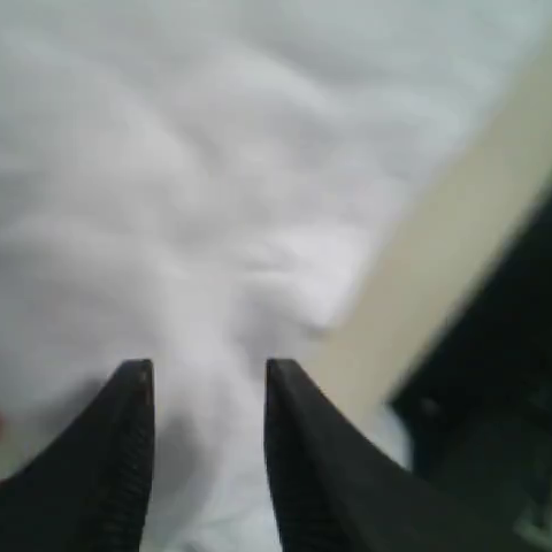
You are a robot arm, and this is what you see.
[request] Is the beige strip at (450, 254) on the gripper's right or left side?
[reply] Right
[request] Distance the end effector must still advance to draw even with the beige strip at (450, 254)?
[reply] Roughly 0.089 m
